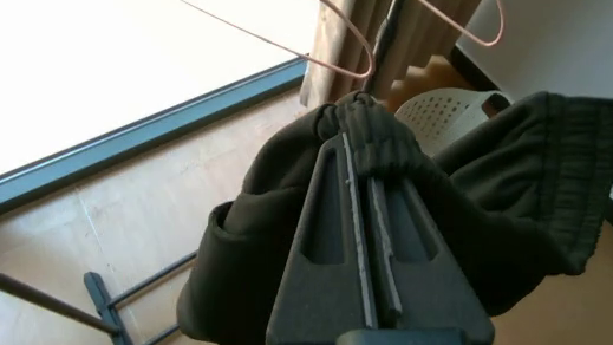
Q: What's the depth of the spot at (21, 325) in this frame (meters)? A rough figure will do. Format: JSON
A: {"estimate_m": 1.2}
Q: Is the spot at (149, 228) less than 1 metre from the camera? Format: JSON
A: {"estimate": false}
Q: Report the point-to-point distance between the spot at (426, 134) and the spot at (21, 325). (Unit: meters) A rough figure will do. Format: JSON
A: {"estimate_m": 1.5}
Q: What is the distance between the spot at (149, 228) and the spot at (125, 118), measured point to point (meters)? A rough figure will do. Format: JSON
A: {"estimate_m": 0.5}
